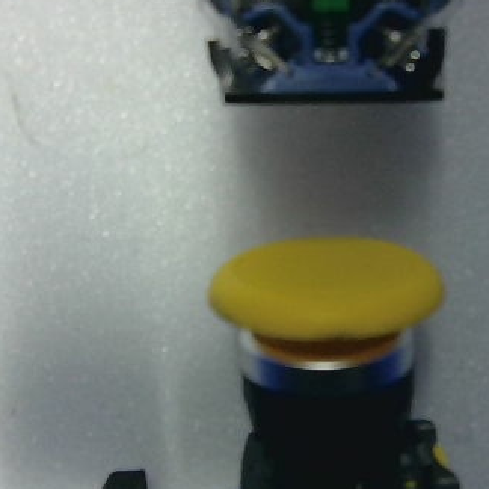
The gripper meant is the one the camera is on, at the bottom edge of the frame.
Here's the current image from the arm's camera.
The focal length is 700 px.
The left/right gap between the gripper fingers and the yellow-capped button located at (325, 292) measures 0.010 metres to the left.
